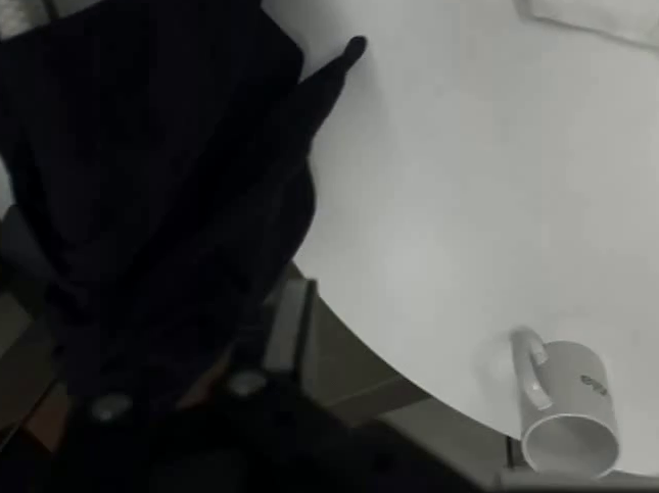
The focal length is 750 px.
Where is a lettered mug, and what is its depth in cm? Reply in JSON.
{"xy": [566, 403], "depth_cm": 61.0}
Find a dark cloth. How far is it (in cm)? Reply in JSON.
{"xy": [148, 109], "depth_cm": 31.0}
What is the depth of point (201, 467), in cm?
11.1
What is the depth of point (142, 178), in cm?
30.4
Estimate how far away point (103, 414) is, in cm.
10.4
